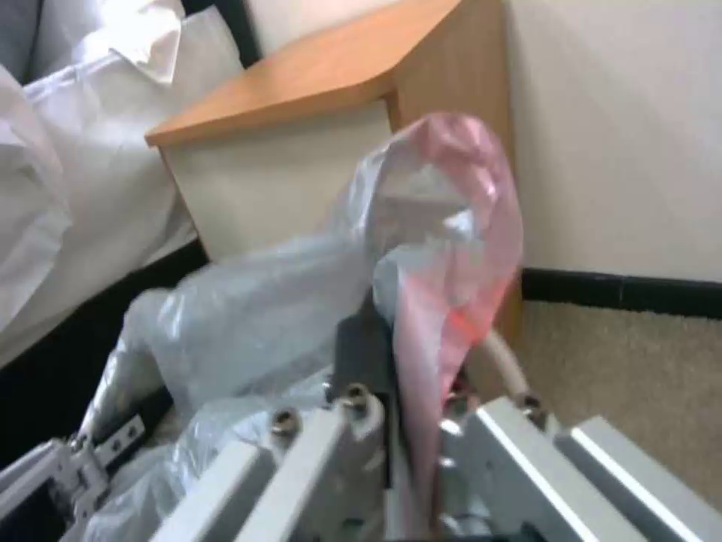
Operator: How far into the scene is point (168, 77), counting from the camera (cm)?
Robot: 57.7 cm
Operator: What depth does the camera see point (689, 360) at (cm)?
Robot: 53.5 cm
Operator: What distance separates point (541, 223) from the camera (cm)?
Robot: 63.7 cm
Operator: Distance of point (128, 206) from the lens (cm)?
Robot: 53.4 cm
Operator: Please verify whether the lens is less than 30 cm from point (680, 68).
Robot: No
